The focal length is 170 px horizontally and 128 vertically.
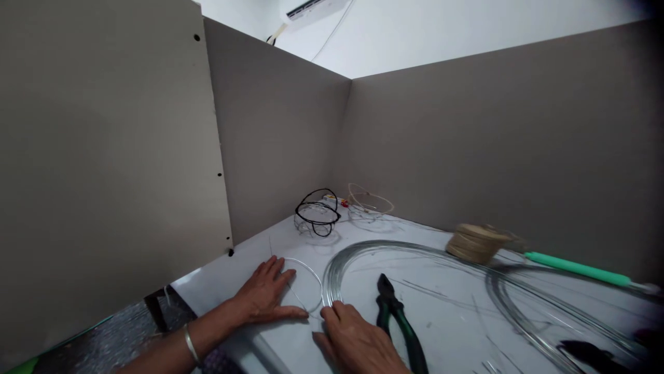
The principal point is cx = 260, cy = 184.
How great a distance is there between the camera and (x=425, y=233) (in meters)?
0.53

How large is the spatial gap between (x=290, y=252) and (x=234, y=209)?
224 millimetres

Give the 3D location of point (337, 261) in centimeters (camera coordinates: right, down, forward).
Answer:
(19.6, 26.0, 41.9)

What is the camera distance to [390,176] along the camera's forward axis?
705 millimetres

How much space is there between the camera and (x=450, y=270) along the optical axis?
40.1cm

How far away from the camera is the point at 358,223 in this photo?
599 mm

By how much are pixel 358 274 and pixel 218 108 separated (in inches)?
21.77

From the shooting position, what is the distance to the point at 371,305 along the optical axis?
0.32m

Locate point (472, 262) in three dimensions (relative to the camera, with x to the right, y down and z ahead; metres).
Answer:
(0.544, 0.266, 0.422)

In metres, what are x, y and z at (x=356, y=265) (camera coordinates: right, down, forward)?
(0.238, 0.267, 0.410)

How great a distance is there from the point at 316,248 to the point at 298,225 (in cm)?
10.8

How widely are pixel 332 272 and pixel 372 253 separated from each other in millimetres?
147

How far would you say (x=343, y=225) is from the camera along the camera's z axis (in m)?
0.59

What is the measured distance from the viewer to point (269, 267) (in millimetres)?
378

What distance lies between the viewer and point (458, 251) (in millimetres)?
428

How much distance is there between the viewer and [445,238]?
1.664 ft
